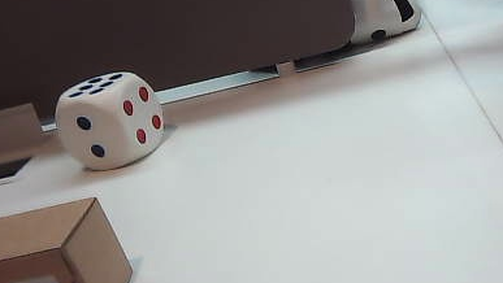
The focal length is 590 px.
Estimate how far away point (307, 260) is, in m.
0.403
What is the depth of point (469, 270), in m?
0.355
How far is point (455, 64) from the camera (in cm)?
67.0
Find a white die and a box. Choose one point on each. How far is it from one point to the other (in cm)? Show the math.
White die: pixel (108, 116), depth ≈ 59.9 cm
Box: pixel (30, 278), depth ≈ 36.9 cm
Offset in the image plane ≈ 13.0 cm
Depth offset = 59.9 − 36.9 = 23.0 cm
Straight-line distance = √(offset in the image plane² + depth offset²) = √(13.0² + 23.0²) = 26.4 cm
